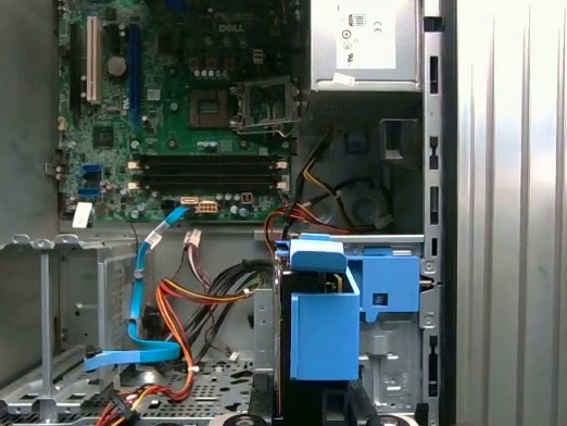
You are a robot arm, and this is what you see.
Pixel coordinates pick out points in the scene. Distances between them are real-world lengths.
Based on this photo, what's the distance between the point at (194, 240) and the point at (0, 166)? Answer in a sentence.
A straight line from the point at (194, 240) to the point at (0, 166) would be 7.1 in long.

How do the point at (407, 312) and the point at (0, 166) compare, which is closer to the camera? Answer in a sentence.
The nearer to the camera, of the point at (407, 312) and the point at (0, 166), is the point at (407, 312).

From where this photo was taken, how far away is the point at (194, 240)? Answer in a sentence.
In camera coordinates, the point at (194, 240) has a depth of 17.4 in.

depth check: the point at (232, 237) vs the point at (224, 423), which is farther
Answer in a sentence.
In this photo, of the point at (232, 237) and the point at (224, 423), the more distant one is the point at (232, 237).

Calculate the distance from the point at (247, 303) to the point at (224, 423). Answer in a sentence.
The point at (247, 303) and the point at (224, 423) are 13.9 in apart.

